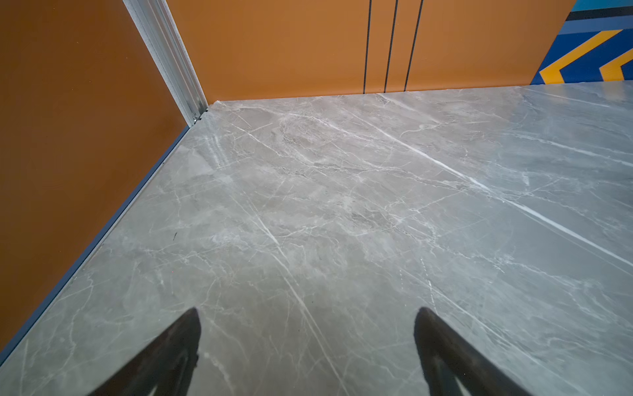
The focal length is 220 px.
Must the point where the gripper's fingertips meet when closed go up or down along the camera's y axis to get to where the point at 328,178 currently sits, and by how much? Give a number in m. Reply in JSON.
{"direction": "up", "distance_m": 0.069}

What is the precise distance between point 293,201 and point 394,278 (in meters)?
0.120

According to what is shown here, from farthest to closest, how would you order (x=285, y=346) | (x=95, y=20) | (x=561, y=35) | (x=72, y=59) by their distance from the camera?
(x=561, y=35) > (x=95, y=20) > (x=72, y=59) > (x=285, y=346)

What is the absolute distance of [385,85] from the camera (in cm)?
40.9

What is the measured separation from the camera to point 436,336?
8.1 cm

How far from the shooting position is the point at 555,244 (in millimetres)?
180

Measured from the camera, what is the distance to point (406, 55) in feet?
1.225

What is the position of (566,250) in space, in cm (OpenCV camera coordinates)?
(20.3, 4.1, 17.6)

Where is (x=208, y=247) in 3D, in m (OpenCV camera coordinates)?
(-0.099, 0.047, 0.212)

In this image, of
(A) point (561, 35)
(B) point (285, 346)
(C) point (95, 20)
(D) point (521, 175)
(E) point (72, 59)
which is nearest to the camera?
(B) point (285, 346)

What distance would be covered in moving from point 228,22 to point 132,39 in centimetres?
14.7

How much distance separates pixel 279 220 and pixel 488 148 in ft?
0.846

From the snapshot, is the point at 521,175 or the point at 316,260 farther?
the point at 521,175

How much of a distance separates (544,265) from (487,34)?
0.345 metres

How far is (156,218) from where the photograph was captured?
24.4 centimetres

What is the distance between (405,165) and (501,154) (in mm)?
110

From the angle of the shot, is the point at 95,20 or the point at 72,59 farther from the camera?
the point at 95,20

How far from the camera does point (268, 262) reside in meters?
0.196

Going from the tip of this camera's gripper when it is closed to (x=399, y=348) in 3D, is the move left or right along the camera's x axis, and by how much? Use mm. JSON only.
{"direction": "right", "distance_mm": 59}

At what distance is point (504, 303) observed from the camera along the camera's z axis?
0.156 meters

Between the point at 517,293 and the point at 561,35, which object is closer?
the point at 517,293

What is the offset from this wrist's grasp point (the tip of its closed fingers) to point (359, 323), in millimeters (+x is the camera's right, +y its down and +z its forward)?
(35, 34, 63)

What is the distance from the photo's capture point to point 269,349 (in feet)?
0.499

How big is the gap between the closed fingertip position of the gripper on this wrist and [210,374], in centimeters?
10.3

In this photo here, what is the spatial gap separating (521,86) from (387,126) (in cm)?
23.8

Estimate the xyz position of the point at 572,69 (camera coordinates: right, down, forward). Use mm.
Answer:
(425, -191, 360)

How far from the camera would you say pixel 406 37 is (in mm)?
356
